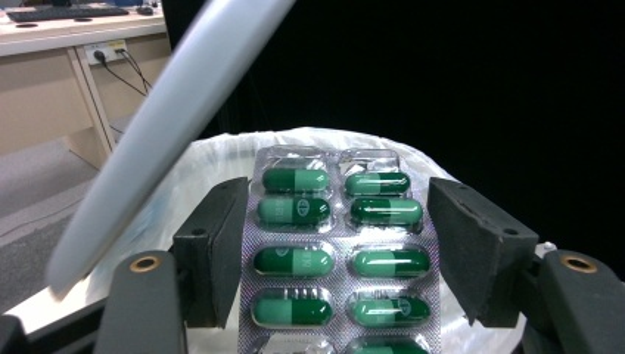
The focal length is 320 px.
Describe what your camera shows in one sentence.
Dark gripper fingers hold a silver blister pack of green capsules in front of a white plastic liner, with a desk and a power outlet in the background at the left.

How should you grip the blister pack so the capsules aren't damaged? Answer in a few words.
Gently, by its edges.

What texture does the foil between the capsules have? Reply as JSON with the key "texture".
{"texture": "fine dotted embossing"}

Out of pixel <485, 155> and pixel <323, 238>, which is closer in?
Pixel <323, 238>

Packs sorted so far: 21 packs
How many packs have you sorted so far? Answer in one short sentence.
I have sorted 21 packs so far.

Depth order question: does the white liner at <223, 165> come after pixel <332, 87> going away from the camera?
No

